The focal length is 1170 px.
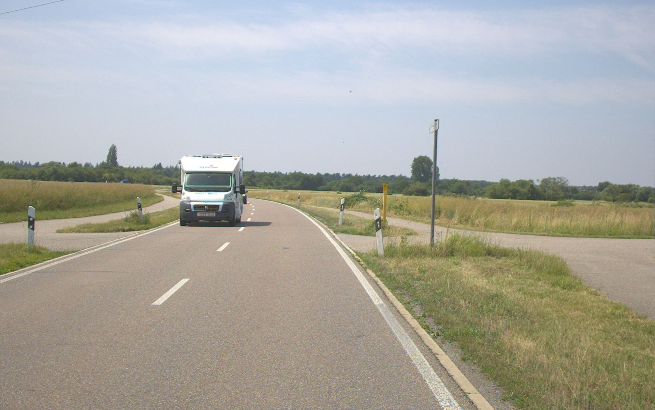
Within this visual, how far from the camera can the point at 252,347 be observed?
10.9 meters

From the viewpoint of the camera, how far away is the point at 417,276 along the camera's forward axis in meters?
19.3

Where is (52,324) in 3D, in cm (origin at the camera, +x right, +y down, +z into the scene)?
(-295, 132, 1262)

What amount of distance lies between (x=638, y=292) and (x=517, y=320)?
5550 mm

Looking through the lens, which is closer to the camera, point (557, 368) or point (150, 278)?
point (557, 368)

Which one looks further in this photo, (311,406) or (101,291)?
(101,291)

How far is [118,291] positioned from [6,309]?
2.50 m

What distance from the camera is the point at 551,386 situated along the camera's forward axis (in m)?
8.94

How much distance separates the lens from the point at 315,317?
1354 centimetres

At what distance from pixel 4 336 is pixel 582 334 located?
19.7 ft

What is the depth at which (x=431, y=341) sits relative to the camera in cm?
1163

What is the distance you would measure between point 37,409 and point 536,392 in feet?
11.8

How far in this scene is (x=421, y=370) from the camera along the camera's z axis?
31.9 feet

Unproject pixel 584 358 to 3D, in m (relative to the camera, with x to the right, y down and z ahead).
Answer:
(2.32, 1.40, 10.46)

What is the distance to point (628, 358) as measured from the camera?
10.7 m

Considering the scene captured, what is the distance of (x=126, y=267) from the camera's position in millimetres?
21098

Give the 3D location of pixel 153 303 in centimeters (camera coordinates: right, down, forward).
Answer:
(-218, 130, 1483)

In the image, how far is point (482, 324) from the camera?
1306 cm

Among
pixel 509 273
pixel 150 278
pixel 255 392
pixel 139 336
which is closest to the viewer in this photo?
pixel 255 392

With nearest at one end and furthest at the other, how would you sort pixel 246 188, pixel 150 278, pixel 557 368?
pixel 557 368 < pixel 150 278 < pixel 246 188

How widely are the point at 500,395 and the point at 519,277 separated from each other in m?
11.6

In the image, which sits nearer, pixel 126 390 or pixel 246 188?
pixel 126 390

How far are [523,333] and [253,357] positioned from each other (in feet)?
11.0
